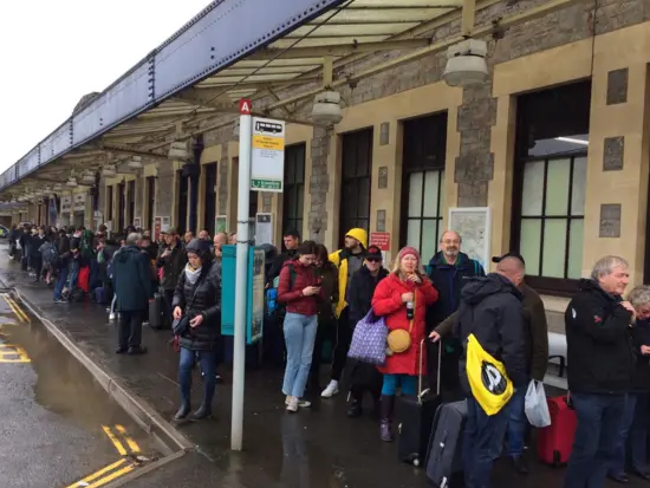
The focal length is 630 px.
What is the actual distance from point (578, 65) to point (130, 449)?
583 cm

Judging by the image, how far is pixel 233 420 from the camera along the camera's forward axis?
208 inches

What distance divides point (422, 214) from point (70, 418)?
17.5ft

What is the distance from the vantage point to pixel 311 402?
269 inches

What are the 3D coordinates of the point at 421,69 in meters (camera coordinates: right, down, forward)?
(1.34, -2.43, 8.86)

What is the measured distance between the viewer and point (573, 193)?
23.2ft

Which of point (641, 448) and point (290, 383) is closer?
point (641, 448)

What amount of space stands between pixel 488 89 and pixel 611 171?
6.72ft

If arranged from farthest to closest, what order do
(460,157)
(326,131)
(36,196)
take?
(36,196)
(326,131)
(460,157)

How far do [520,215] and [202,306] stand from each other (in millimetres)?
3964

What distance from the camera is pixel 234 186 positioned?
1472 centimetres

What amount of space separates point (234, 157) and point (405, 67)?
243 inches

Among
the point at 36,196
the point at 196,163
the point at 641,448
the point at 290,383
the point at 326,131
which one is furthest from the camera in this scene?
the point at 36,196

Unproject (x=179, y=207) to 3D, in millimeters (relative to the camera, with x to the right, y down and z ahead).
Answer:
(-4133, -1036, 17935)

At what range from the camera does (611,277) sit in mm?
4017

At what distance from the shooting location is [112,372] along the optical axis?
26.3 feet

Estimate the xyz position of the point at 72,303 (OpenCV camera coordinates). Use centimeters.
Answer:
(-608, 143, 1521)

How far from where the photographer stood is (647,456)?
5285mm

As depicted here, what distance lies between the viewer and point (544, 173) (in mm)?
7392

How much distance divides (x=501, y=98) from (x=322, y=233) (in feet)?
14.3

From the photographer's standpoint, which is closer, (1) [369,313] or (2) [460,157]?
(1) [369,313]

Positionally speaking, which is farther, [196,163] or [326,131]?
[196,163]

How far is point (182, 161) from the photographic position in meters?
15.6
